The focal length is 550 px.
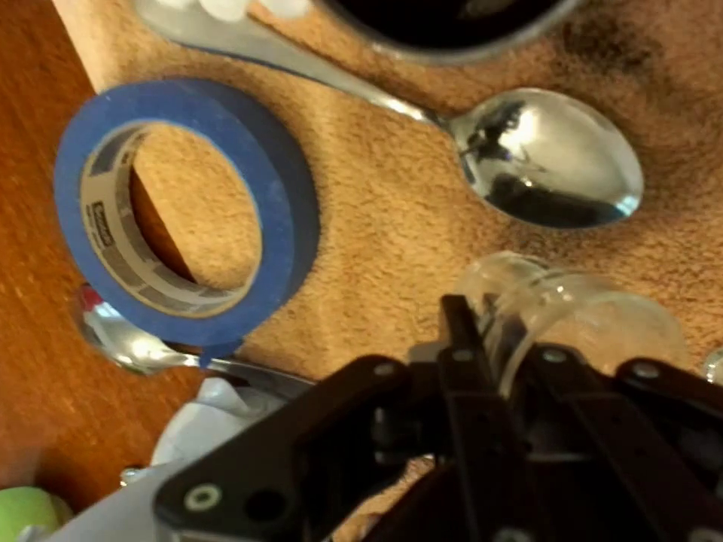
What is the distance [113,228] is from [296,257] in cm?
8.9

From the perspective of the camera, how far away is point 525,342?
13.4 cm

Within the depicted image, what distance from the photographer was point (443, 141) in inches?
8.01

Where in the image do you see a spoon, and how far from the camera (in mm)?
(553, 161), 181 mm

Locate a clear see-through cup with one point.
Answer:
[602, 324]

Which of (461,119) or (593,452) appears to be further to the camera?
(461,119)

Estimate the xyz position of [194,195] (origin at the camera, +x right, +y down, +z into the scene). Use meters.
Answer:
(-0.071, -0.032, 0.239)

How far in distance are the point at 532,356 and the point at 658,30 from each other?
0.398ft

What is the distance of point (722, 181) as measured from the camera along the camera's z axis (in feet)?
0.600

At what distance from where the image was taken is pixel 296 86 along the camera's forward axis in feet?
0.697

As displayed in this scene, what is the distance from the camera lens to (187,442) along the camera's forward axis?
0.218 metres

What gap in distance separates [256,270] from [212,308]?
0.029 m

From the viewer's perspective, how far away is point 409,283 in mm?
225

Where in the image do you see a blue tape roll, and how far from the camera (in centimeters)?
[290,203], 20.3 centimeters

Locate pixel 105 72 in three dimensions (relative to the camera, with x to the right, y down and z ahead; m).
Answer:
(-0.106, -0.083, 0.233)

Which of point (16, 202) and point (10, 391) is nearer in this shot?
point (16, 202)

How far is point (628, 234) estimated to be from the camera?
0.196 m

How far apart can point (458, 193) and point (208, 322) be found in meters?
0.113

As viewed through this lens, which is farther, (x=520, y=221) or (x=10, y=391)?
(x=10, y=391)

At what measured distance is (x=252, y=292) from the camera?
0.710 ft
